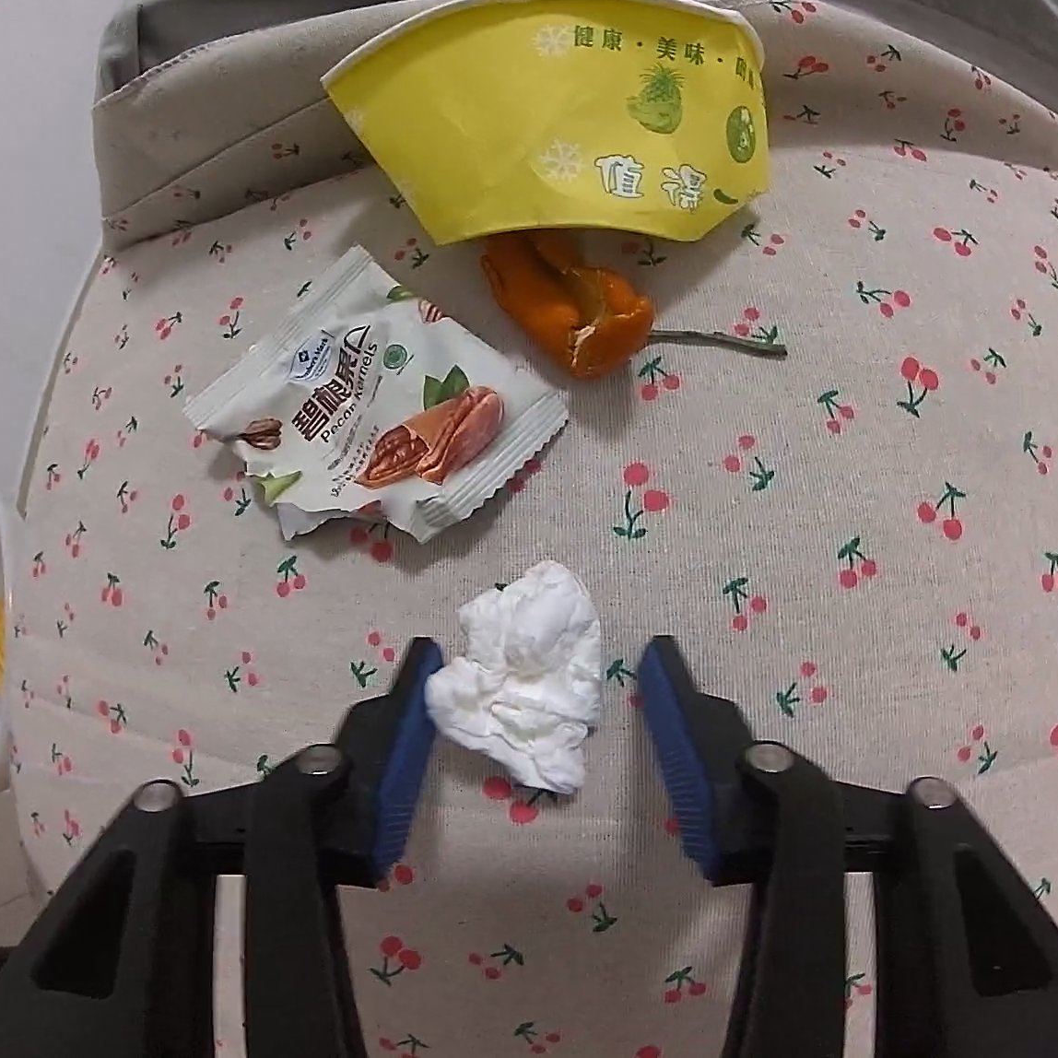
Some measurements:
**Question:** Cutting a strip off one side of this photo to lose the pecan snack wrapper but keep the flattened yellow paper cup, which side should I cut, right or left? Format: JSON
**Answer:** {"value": "left"}

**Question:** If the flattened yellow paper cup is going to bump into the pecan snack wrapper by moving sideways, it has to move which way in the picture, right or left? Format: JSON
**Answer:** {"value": "left"}

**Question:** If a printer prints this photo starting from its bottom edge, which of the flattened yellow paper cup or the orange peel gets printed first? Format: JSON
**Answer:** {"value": "the orange peel"}

